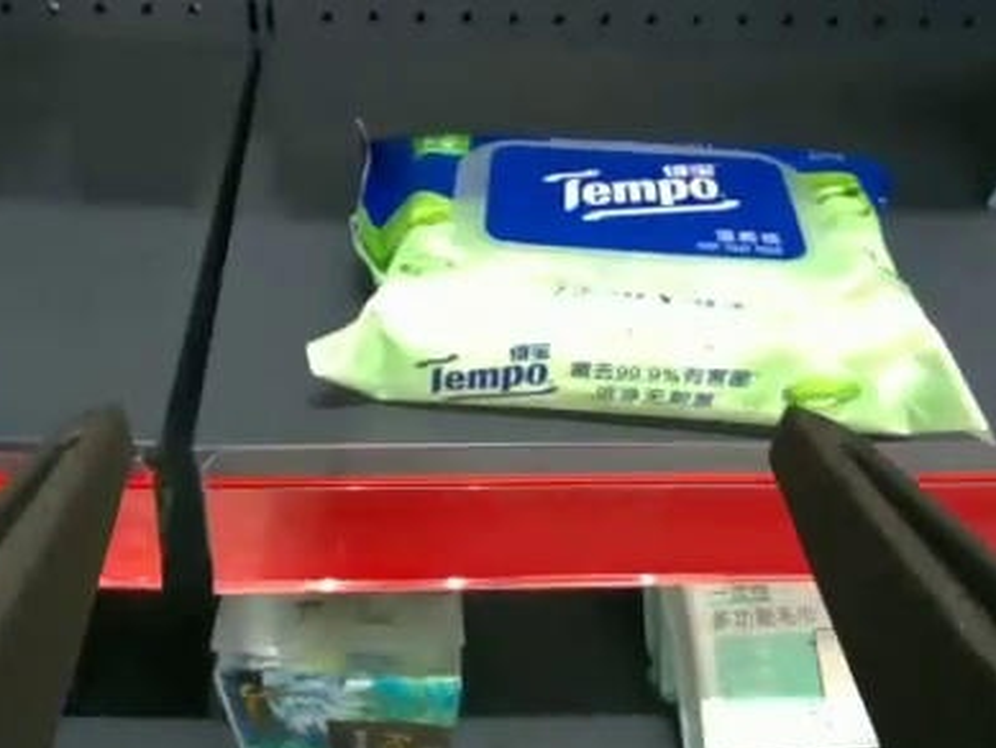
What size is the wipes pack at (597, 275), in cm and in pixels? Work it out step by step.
True size ≈ 16.8 cm
Edges: (365, 260), (912, 296)
Size in the image = √((912 - 365)² + (296 - 260)²) = 548 px
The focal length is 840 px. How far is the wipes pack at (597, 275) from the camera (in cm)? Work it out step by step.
Distance from the camera = focal length · true size / size in the image = 840 · 16.8 / 548 = 25.8 cm
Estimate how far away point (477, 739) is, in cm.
61.1
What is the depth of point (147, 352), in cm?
29.3
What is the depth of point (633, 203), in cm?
26.4
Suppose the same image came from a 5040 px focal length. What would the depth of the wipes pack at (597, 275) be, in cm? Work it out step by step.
Distance from the camera = focal length · true size / size in the image = 5040 · 16.8 / 548 = 154.5 cm
